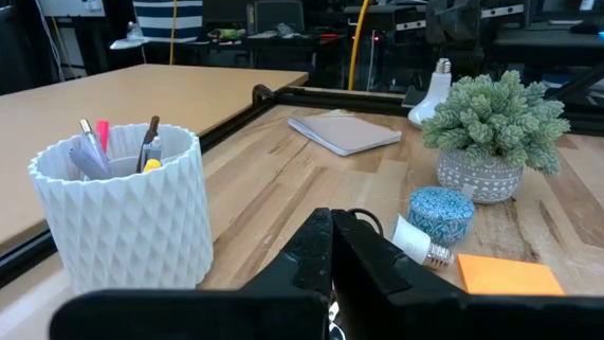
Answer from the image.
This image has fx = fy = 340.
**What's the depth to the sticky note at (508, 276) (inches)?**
Its depth is about 11.9 inches.

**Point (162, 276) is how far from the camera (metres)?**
That's 0.259 metres.

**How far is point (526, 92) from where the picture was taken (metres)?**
Approximately 0.374 metres.

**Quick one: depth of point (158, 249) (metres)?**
About 0.249 metres.

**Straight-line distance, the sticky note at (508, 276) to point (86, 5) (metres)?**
Close to 4.858 metres.

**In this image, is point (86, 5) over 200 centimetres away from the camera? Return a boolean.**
true

